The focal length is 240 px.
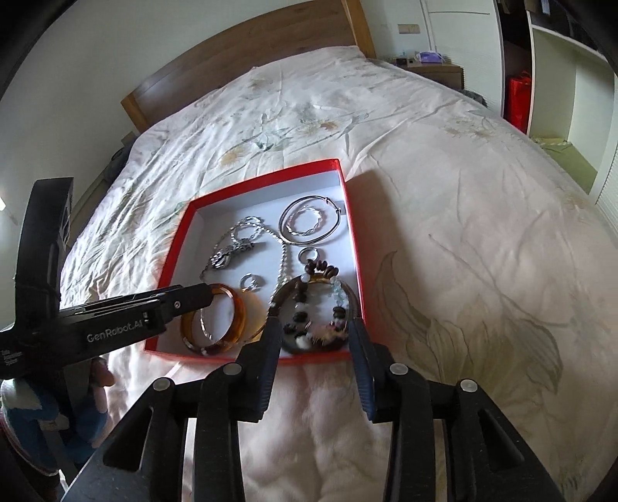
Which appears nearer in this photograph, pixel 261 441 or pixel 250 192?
pixel 261 441

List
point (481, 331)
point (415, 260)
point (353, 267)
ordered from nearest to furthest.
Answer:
1. point (481, 331)
2. point (415, 260)
3. point (353, 267)

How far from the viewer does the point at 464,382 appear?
0.211 feet

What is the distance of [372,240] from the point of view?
0.21m

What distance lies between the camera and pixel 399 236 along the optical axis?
0.656 ft

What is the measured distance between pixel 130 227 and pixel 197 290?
1.354ft

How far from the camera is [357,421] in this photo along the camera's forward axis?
0.14 metres

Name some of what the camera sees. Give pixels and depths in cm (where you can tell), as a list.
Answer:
- bedside table (432, 69)
- floral bedsheet (463, 231): 17.9 cm
- red box (350, 239)
- amber bangle (238, 314)
- silver watch (227, 254): 25.7 cm
- wooden headboard (247, 57)

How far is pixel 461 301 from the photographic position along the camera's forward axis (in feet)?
0.50

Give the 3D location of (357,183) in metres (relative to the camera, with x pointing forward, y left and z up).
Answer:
(0.252, -0.048, 0.089)

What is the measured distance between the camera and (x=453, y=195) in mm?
199

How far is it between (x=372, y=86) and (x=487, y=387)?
0.69 meters

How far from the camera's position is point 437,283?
0.17 meters

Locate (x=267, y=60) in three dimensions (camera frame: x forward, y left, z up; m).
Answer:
(1.124, 0.310, 1.339)

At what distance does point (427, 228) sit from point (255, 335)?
0.18 m

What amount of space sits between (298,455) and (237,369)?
114mm

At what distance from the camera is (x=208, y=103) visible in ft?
3.14

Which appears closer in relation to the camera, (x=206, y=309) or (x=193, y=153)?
(x=206, y=309)
